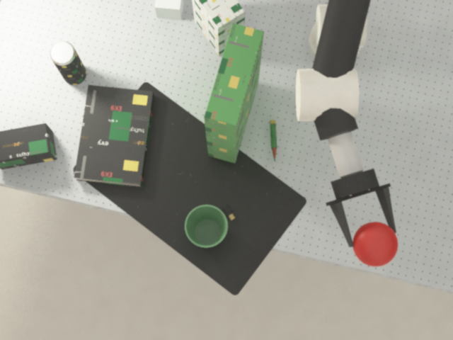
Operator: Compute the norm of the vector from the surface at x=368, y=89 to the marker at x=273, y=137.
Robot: 0.24 m
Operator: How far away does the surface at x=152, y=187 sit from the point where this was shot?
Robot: 1.65 m
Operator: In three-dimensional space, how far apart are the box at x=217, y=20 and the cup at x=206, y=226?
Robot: 0.43 m
